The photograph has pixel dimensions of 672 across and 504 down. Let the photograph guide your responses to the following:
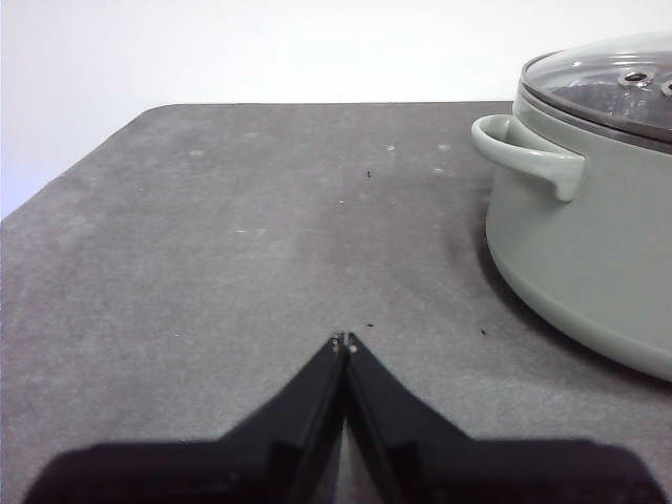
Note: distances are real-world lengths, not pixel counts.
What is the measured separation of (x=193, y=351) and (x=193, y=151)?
35.8 centimetres

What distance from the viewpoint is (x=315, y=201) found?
468 millimetres

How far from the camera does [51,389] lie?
0.27 metres

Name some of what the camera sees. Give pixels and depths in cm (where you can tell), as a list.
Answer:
- glass lid (609, 89)
- steamer (588, 252): 24.4 cm

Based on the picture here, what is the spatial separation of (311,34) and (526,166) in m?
0.56

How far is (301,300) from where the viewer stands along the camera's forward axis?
33.6 centimetres

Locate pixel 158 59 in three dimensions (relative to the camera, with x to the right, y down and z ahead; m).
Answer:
(-0.281, -0.293, 0.725)

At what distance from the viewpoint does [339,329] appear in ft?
1.02

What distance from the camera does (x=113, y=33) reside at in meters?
0.70

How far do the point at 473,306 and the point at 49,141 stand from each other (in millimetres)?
769

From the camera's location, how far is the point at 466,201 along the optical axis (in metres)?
0.46

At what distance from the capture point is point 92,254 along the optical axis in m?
0.39

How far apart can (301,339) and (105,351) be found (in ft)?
0.40

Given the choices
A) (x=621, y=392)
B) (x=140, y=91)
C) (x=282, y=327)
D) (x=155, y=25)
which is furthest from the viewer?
(x=140, y=91)

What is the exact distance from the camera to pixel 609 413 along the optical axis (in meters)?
0.25

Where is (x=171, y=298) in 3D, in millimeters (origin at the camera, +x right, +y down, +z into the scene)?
(-123, 33, 342)

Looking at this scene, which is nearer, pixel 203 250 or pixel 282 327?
pixel 282 327

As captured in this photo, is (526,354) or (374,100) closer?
(526,354)
